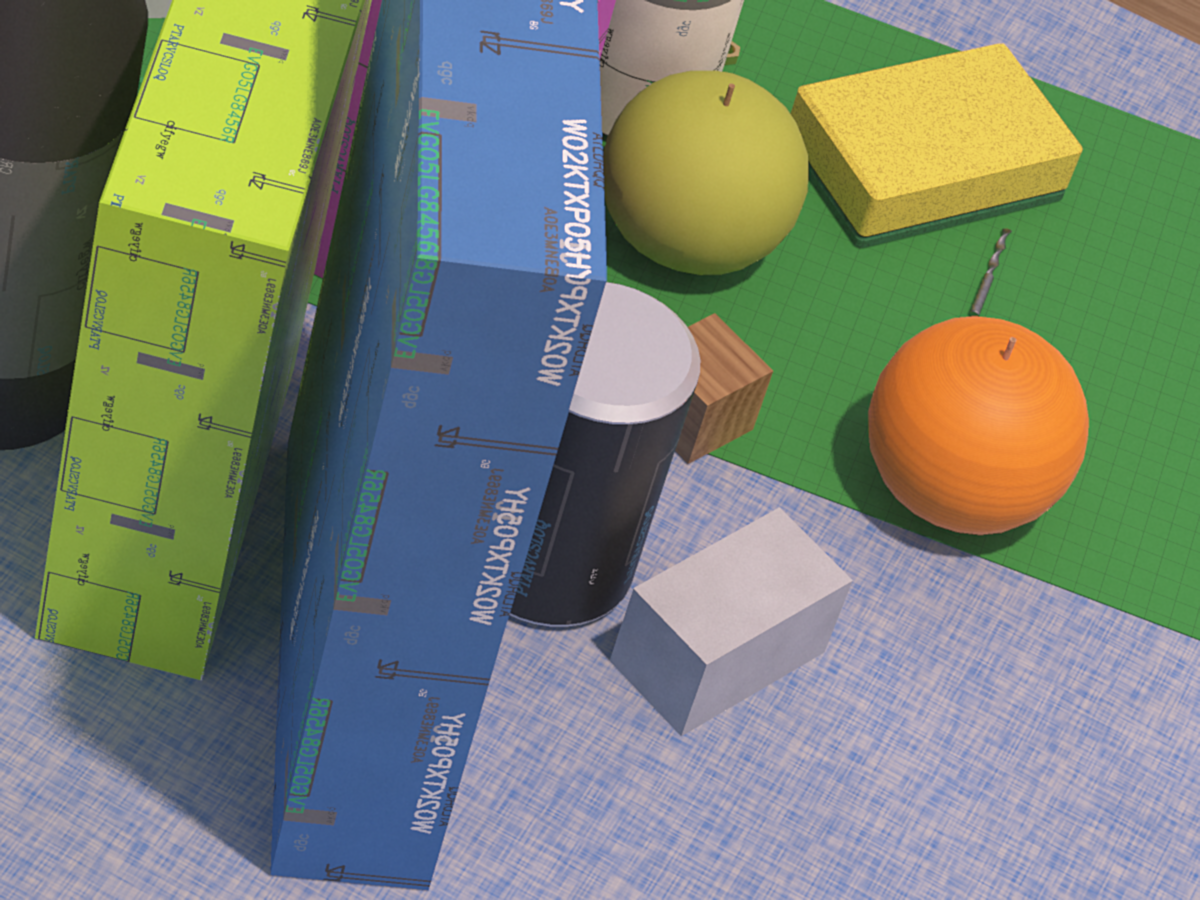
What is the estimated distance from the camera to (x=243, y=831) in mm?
1342

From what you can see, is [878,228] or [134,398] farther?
[878,228]

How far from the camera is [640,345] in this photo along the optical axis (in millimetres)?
1360

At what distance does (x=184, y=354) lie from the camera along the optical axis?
125.9 centimetres

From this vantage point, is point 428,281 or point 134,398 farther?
point 134,398

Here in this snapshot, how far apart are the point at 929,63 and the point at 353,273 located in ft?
1.373

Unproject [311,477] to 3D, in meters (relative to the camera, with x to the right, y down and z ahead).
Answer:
(-0.100, 0.009, 1.348)

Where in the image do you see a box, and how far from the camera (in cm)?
(194, 321), 124.7 cm

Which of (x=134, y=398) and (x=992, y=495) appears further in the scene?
(x=992, y=495)

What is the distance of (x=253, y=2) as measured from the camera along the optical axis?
1287 mm

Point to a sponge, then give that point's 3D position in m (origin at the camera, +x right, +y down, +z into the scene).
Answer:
(933, 144), at (0.136, -0.125, 1.593)

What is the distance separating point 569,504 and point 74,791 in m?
0.199

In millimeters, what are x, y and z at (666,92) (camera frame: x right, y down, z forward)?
(26, -140, 1524)

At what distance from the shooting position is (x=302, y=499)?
1373 mm

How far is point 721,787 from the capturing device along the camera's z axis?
139.6 cm

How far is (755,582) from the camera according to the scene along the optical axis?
1.405 m

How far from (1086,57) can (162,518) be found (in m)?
0.557

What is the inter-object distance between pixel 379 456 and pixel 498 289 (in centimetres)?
8.1

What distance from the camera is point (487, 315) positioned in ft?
3.687
